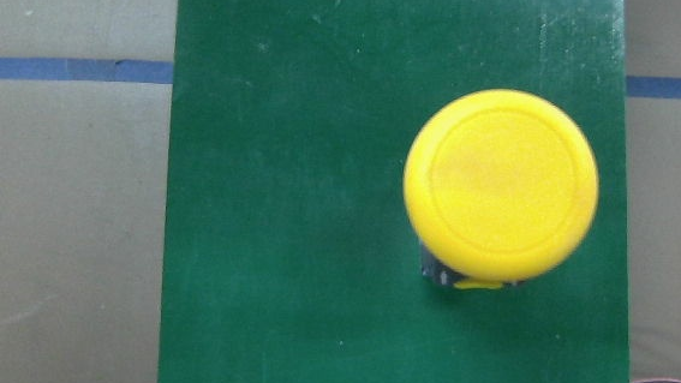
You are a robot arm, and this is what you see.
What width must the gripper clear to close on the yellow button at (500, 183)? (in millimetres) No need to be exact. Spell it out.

Forty-six millimetres

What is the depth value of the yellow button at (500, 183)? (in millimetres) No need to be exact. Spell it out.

One hundred twenty-eight millimetres

